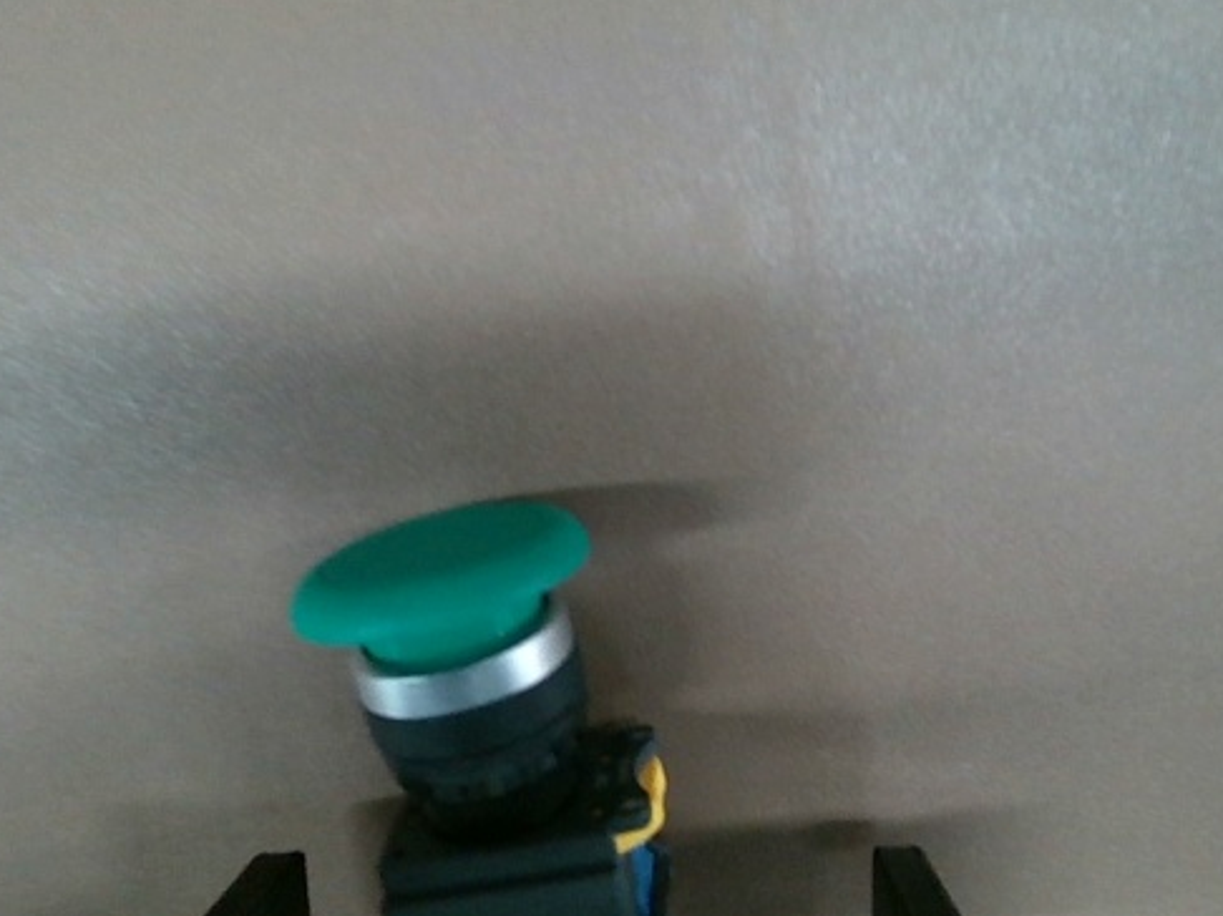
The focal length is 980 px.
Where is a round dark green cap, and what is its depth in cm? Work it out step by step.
Position in the image: (444, 587)
Endpoints: (304, 636), (586, 543)
Size in pixels = √((586 − 304)² + (636 − 543)²) = 297 px
Actual size ≈ 3.8 cm
Depth = focal length × actual size ÷ size in pixels = 980 × 3.8 ÷ 297 = 12.5 cm
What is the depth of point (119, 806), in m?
0.15
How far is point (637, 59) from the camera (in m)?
0.13
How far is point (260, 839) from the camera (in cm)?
15.5
